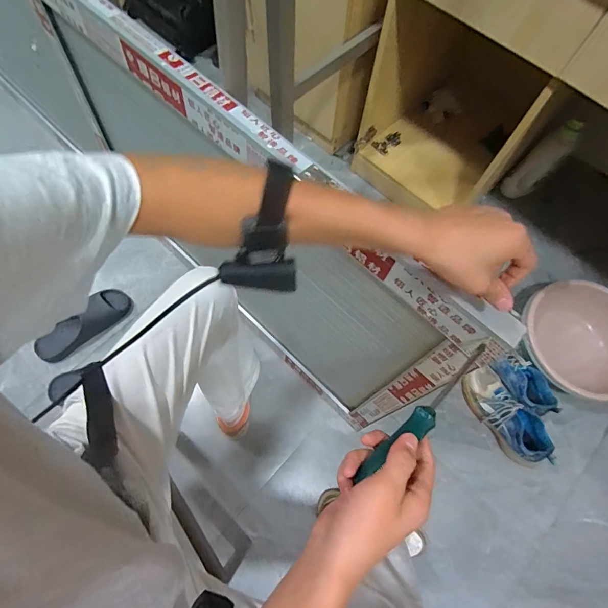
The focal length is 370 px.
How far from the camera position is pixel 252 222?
28.8 centimetres

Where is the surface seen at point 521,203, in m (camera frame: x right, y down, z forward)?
(0.859, -0.396, 1.454)

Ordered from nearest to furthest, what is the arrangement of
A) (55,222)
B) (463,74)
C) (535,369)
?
(55,222)
(535,369)
(463,74)

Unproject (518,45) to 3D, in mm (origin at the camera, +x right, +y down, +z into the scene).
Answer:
(399, -481, 686)

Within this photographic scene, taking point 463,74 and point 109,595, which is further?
point 463,74

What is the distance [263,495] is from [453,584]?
48.8cm

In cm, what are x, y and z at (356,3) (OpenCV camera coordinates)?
(12.0, -69.1, 84.8)

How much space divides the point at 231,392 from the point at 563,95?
1216 millimetres

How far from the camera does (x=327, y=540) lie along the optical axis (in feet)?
0.929

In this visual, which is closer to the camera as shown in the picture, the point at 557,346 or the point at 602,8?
the point at 602,8

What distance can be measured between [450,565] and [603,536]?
383mm

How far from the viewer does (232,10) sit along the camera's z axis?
1.631 ft

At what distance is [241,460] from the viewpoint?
0.945 m

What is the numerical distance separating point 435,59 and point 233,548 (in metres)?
1.418

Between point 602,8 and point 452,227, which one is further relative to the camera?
point 602,8

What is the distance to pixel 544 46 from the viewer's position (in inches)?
25.95

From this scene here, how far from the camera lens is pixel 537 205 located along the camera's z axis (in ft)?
4.708

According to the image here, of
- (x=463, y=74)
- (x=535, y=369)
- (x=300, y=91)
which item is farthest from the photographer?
(x=463, y=74)

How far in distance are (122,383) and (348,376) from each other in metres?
0.538

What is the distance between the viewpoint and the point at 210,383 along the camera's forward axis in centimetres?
75.1

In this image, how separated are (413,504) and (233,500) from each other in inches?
28.92

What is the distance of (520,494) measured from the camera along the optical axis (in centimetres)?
92.9

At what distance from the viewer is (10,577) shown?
0.173m
